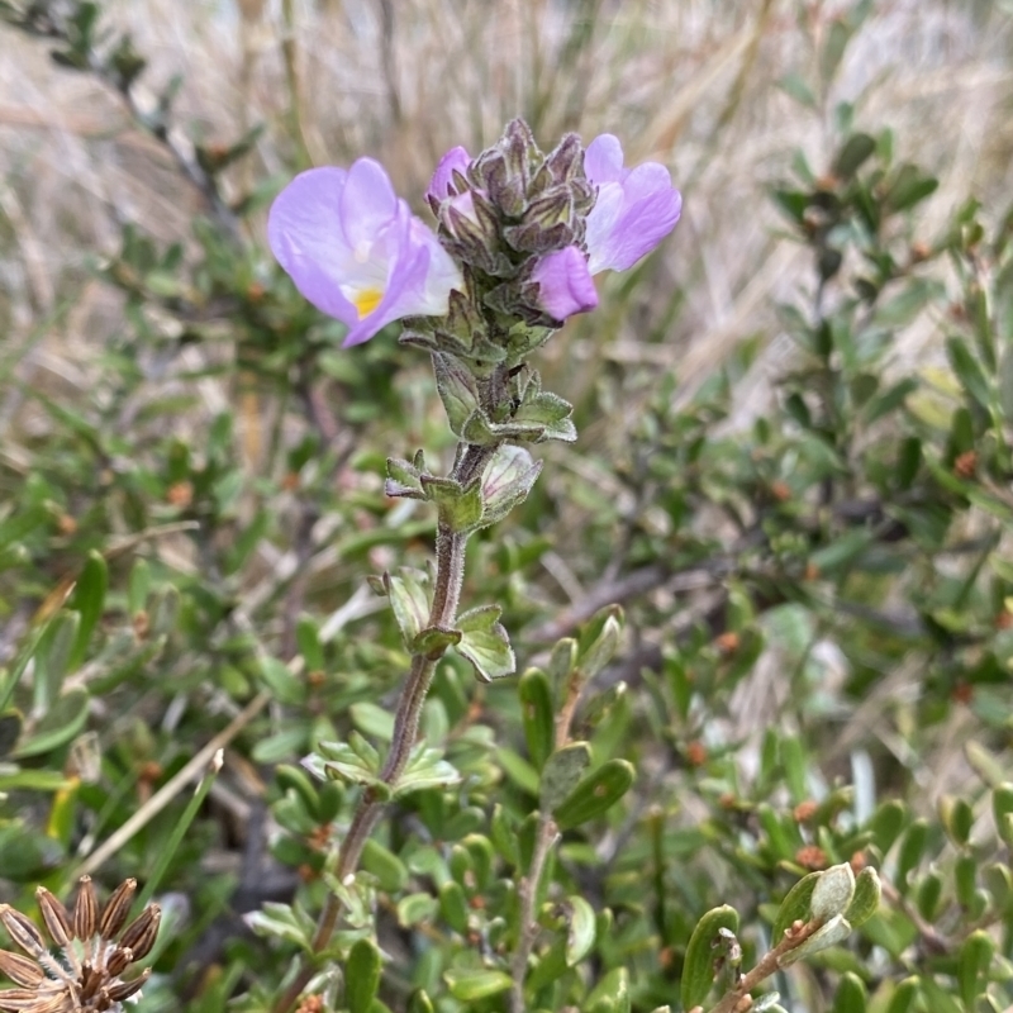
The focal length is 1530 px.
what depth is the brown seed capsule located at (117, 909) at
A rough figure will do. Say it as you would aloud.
Four inches.

